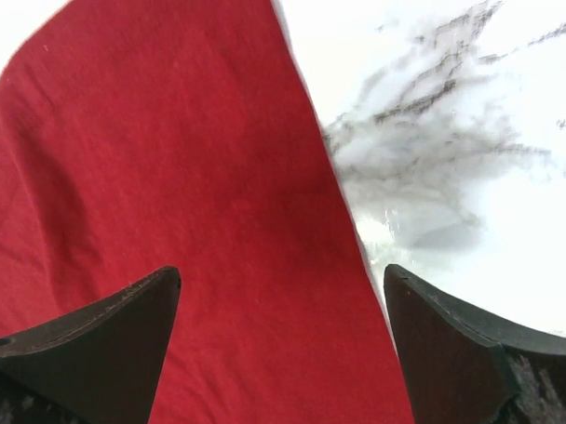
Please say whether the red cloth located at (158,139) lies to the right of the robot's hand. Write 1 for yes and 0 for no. 0
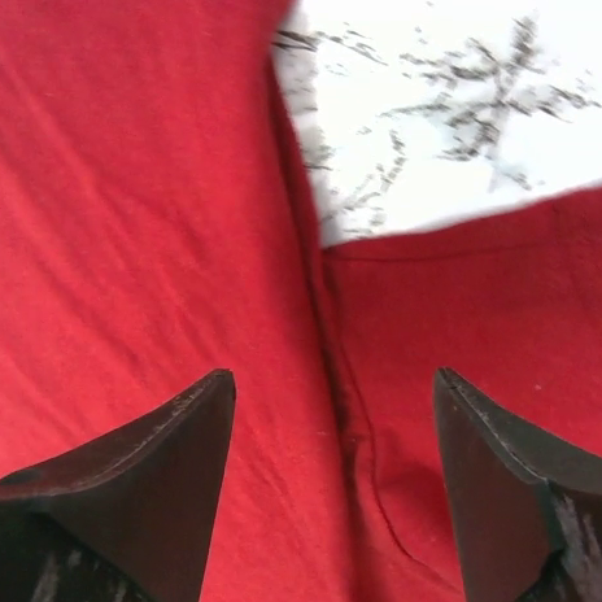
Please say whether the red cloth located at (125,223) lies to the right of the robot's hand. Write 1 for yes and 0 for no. 0
